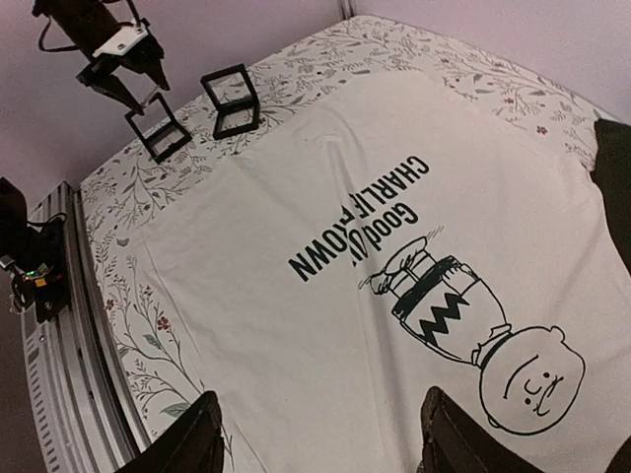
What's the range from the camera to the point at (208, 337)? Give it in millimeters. The camera is separated from the point at (208, 337) by 296 millimeters.
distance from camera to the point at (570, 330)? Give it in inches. The estimated depth of the point at (570, 330) from the camera is 8.8 inches.
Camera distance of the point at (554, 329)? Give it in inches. The point at (554, 329) appears at a camera distance of 9.0 inches.
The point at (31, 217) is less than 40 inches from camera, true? Yes.
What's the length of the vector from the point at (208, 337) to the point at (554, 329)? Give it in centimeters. The point at (208, 337) and the point at (554, 329) sit about 31.1 centimeters from each other.
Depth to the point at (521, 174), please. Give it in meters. In camera coordinates, the point at (521, 174) has a depth of 0.323 meters.
